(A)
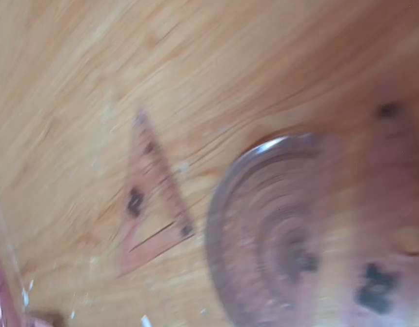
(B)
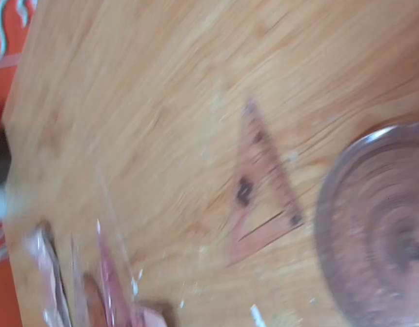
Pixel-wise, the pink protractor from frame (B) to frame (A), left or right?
left

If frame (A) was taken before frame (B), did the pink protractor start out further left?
yes

